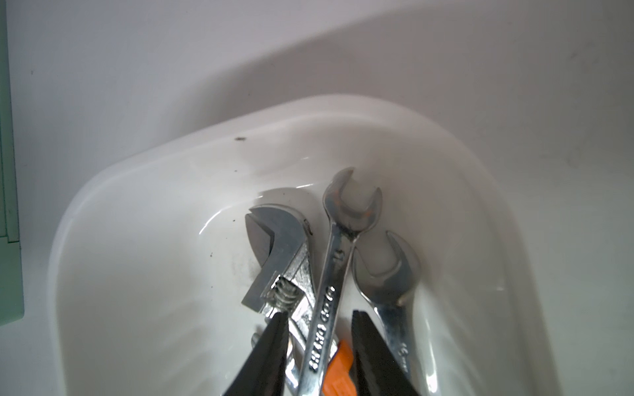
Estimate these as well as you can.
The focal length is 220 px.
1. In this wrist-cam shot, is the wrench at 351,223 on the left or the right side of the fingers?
Right.
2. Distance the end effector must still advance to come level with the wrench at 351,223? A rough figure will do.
About 3 centimetres.
